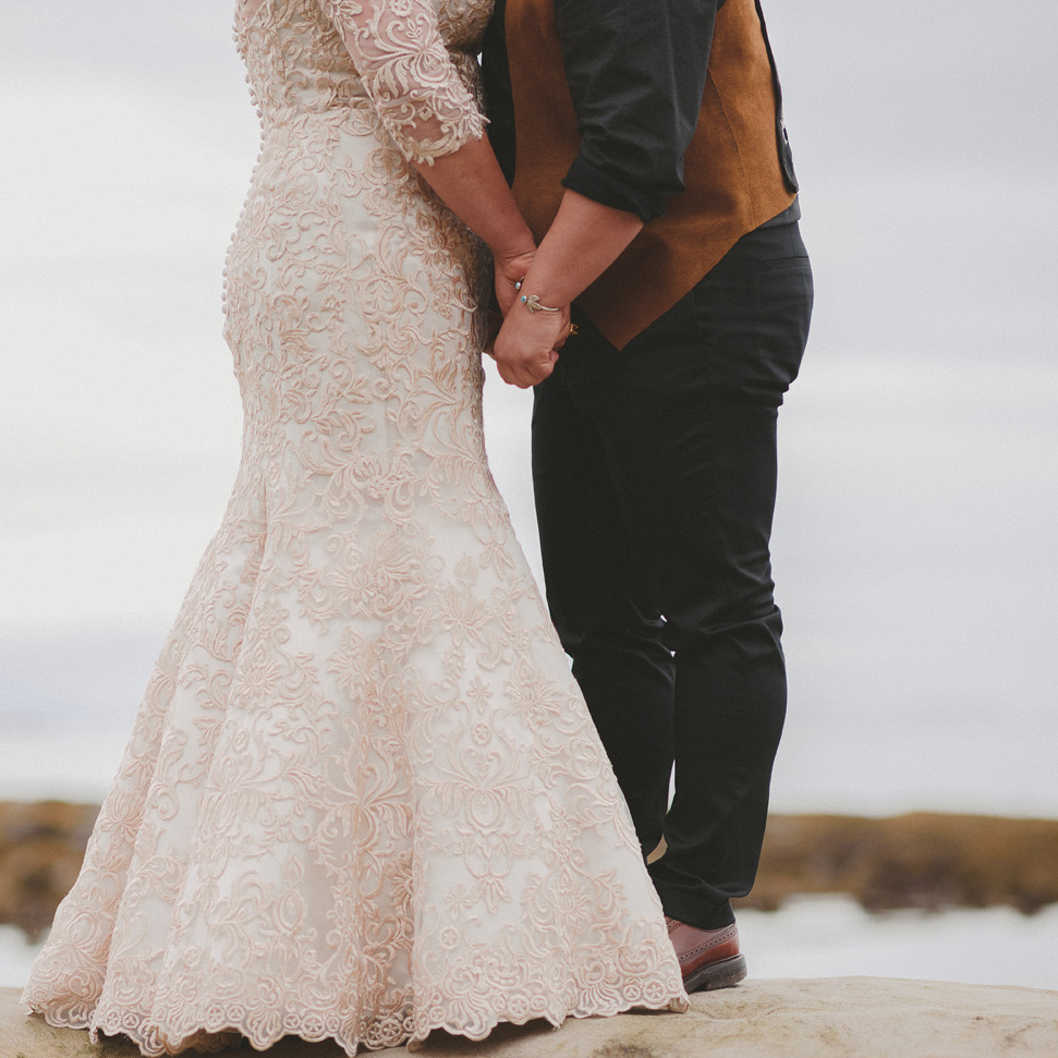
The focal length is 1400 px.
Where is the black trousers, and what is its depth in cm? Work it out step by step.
Pixel: (679, 557)
Edge pixels: (675, 914), (743, 238)
Size in pixels = sqrt((743 - 675)**2 + (914 - 238)**2) = 679 px
Real size ~ 92.0 cm
Distance = focal length * real size / size in pixels = 1400 * 92.0 / 679 = 189.7 cm
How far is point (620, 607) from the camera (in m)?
2.078
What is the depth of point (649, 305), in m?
1.860
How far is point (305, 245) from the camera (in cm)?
186.4
